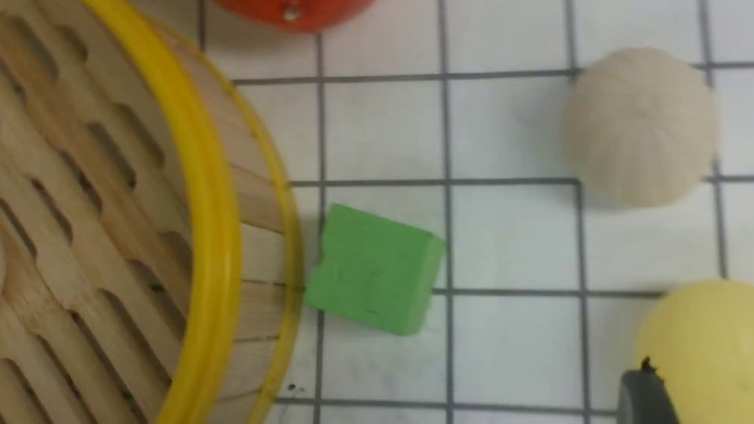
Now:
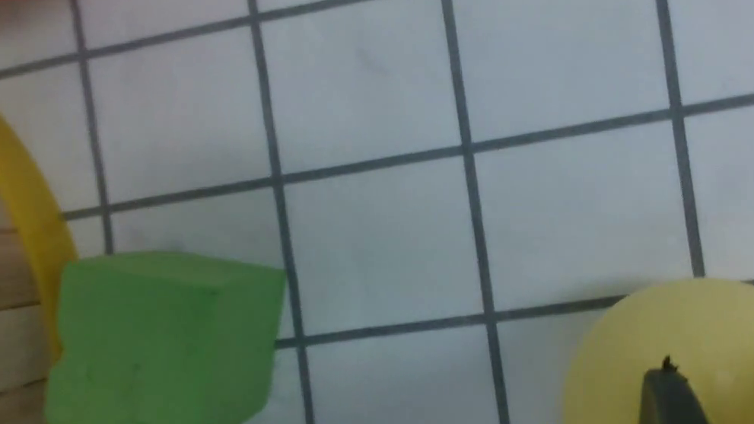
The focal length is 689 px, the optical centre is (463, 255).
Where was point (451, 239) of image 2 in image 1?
[562, 237]
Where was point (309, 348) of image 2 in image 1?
[455, 297]
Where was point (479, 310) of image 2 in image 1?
[576, 287]
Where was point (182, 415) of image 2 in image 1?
[398, 310]
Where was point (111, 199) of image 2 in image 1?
[328, 177]
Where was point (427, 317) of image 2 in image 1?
[539, 285]
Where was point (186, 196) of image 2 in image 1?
[382, 184]
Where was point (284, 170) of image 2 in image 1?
[453, 176]
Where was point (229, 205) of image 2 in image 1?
[412, 193]
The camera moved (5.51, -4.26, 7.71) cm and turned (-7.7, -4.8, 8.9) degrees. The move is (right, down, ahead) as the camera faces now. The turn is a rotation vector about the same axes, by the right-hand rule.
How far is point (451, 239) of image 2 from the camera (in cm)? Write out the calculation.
In image 1: (562, 237)
Lens distortion: small
With the camera's turn undone = (562, 237) rotated by (7.7, 4.8, -8.9) degrees = (612, 123)
Shift in x = 612 − 451 = 161 px
Pixels from centre = 612 − 463 = 149 px
Depth = (focal length × move right − pixels from centre × move ahead) ÷ shift = (689 × 5.51 − 149 × 7.71) ÷ 161 = (3796.39 − 1148.79) ÷ 161 = 2647.6 ÷ 161 = 16.4 cm
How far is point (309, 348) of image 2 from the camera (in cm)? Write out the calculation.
In image 1: (455, 297)
Lens distortion: small
With the camera's turn undone = (455, 297) rotated by (7.7, 4.8, -8.9) degrees = (512, 201)
Shift in x = 512 − 309 = 203 px
Pixels from centre = 512 − 463 = 49 px
Depth = (focal length × move right − pixels from centre × move ahead) ÷ shift = (689 × 5.51 − 49 × 7.71) ÷ 203 = (3796.39 − 377.79) ÷ 203 = 3418.6 ÷ 203 = 16.8 cm
